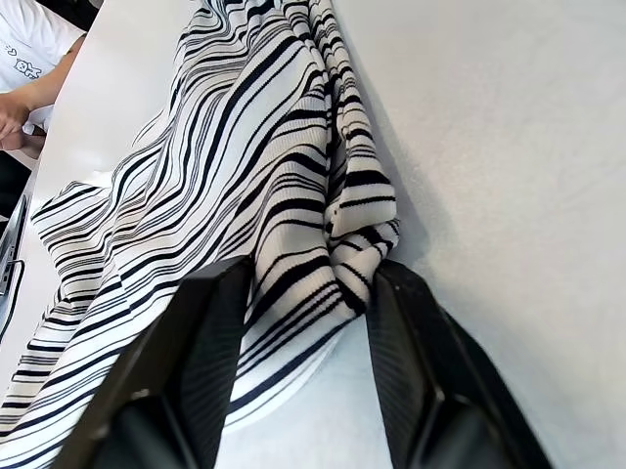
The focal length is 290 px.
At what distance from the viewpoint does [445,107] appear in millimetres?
109

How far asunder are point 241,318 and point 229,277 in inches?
0.49

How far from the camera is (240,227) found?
0.129 m

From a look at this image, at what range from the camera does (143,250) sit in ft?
0.556

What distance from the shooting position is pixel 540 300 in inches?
3.11

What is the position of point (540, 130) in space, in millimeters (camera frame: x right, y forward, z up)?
(68, 90, 37)

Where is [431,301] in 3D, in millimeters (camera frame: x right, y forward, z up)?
(26, 66, -11)

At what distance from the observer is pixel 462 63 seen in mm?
110

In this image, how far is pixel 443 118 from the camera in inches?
4.25

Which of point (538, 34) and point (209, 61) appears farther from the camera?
point (209, 61)

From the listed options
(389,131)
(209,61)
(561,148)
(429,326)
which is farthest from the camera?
(209,61)

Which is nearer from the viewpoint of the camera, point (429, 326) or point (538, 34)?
point (429, 326)

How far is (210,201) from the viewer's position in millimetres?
150

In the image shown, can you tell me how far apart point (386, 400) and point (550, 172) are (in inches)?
3.09

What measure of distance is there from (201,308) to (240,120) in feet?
0.363

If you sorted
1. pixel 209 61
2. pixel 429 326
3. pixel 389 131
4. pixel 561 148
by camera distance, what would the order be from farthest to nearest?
pixel 209 61, pixel 389 131, pixel 561 148, pixel 429 326

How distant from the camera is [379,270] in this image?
78 mm

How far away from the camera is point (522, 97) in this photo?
0.095m

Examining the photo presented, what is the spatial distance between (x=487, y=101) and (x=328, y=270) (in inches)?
3.20

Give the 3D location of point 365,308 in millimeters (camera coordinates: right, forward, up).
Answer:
(13, 78, -15)

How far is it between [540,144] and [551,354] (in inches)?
2.37

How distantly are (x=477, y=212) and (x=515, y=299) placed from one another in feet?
0.092

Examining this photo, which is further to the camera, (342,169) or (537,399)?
(342,169)
